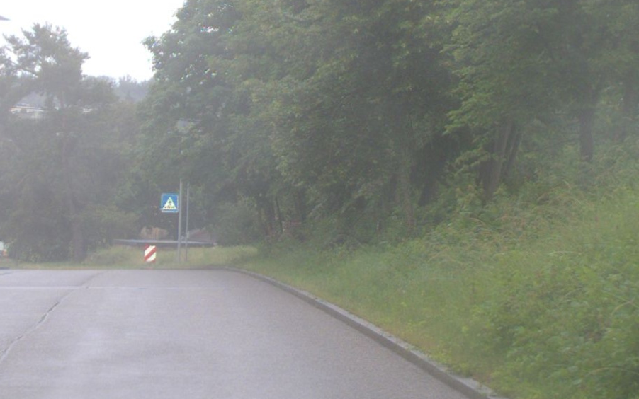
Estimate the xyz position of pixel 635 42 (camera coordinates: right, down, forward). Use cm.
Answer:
(520, -259, 4046)

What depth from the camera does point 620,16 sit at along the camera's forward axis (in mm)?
36968

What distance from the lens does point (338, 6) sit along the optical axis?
49745 mm

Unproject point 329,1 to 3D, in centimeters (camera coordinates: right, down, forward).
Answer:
(25, -471, 5809)

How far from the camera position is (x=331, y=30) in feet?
155

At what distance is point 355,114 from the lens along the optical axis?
4870 centimetres

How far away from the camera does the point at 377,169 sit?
4907 cm

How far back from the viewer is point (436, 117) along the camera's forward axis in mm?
55321

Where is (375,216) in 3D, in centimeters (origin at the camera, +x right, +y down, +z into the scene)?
(134, 41, 5916)

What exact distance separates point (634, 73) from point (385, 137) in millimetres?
8477

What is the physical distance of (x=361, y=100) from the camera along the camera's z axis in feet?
159

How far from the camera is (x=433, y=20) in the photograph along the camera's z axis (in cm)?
4606

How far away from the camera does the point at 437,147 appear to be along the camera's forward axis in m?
50.4
